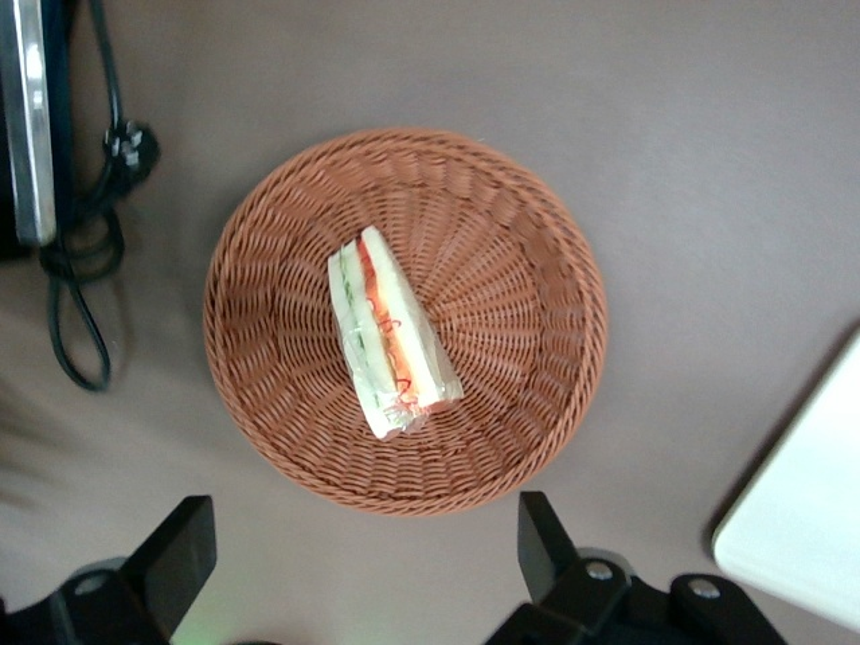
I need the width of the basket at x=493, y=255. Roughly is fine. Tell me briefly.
That'd be about 289 mm.

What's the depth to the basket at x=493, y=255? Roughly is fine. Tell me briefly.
It's about 397 mm away.

